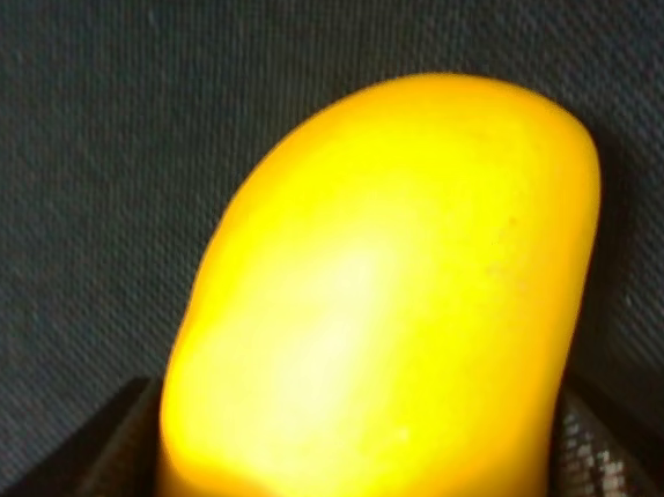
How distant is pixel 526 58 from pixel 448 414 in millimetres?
69

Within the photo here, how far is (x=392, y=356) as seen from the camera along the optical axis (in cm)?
8.9

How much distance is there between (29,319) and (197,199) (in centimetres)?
4.3

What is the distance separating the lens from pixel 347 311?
3.55 inches

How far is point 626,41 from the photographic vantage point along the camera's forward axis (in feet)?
0.406

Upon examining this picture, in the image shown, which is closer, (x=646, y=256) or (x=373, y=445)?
(x=373, y=445)

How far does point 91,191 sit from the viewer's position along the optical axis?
0.137 m

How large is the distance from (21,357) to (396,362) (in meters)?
0.090

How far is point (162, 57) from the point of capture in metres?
0.132

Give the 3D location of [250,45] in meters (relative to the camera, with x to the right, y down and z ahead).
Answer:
(-0.015, -0.037, 0.130)

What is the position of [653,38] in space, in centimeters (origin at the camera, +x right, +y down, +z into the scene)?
(5.5, -3.6, 12.3)

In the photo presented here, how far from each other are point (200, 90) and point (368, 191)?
0.175 ft

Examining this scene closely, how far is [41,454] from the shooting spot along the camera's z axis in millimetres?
147

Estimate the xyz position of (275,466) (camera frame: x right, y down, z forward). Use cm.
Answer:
(-0.7, 2.7, 8.8)

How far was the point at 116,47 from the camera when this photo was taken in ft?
0.434

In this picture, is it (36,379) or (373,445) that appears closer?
(373,445)

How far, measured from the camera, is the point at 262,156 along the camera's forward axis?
0.133 metres

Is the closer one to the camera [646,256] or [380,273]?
[380,273]

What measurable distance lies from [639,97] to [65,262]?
111mm

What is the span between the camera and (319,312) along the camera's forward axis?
9.1 centimetres

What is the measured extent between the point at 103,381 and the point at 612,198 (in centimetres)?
10.4
